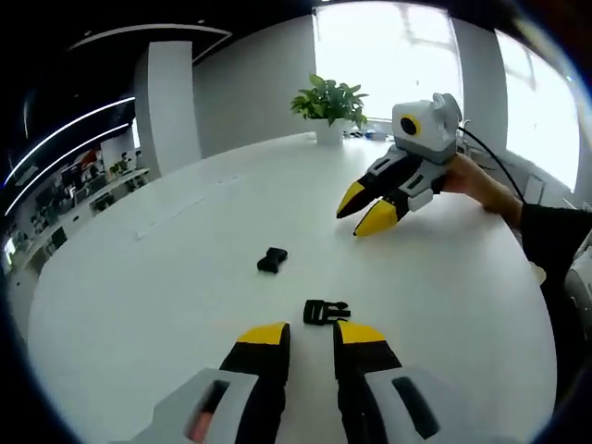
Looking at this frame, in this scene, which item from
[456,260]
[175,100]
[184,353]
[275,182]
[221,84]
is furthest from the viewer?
[221,84]

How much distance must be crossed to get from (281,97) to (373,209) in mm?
2378

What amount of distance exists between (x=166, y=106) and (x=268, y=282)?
263.3cm

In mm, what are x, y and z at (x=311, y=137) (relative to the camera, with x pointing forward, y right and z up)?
(1117, 35, 597)

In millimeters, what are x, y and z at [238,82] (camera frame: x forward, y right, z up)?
(1854, -855, 1920)

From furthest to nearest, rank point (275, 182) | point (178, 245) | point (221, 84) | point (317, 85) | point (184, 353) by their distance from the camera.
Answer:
point (221, 84) → point (317, 85) → point (275, 182) → point (178, 245) → point (184, 353)

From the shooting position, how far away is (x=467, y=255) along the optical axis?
0.170 meters

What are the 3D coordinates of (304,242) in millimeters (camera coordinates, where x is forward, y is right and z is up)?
(214, -1, -9)

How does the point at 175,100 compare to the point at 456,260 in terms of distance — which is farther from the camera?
the point at 175,100

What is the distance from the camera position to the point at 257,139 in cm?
226.3

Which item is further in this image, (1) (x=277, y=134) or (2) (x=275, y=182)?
(1) (x=277, y=134)

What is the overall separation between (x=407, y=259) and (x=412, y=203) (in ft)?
0.208

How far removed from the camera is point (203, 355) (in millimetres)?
104

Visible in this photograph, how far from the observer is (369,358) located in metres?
0.068

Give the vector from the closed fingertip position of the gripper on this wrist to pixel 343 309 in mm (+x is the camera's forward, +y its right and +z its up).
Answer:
(13, 31, -5)

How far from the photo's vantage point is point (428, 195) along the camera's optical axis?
195 millimetres

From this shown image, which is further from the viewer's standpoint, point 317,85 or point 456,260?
point 317,85

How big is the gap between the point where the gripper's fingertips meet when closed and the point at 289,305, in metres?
0.024

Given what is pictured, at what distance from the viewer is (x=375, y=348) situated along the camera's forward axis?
75mm

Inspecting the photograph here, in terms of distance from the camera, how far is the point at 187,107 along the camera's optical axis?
1797 millimetres

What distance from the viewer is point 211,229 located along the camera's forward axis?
0.251 m

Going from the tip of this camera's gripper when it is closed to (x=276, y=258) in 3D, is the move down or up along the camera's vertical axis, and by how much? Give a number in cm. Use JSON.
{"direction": "up", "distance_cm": 2.8}

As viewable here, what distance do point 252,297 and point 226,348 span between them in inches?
2.01

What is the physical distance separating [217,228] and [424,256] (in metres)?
0.256

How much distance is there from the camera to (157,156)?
167.5 centimetres

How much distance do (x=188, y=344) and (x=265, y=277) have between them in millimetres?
91

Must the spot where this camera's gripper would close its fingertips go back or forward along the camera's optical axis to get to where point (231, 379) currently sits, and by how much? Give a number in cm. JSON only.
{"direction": "back", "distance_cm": 7.1}
